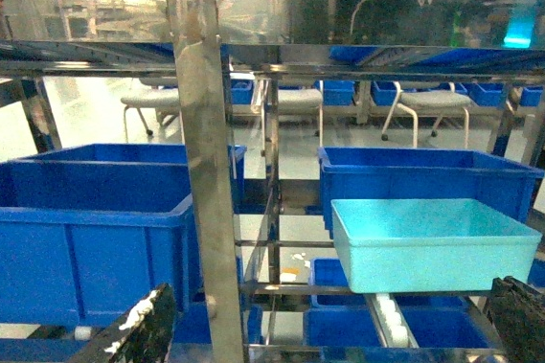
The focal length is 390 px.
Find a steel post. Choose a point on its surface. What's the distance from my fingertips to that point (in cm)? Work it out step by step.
Where the fingertips would meet: at (336, 295), depth ≈ 10.0 cm
Steel post: at (213, 238), depth ≈ 40.0 cm
Ahead = object depth - fingertip depth = 40.0 - 10.0 = 30.0 cm
Right of the fingertips ≈ -10.1 cm
Down from the fingertips ≈ 0.9 cm
Total distance = √(ahead² + right² + down²) = √(30.0² + (-10.1)² + 0.9²) = 31.7 cm
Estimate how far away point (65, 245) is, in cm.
48.6
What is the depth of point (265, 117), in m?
1.00
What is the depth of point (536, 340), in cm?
8.4
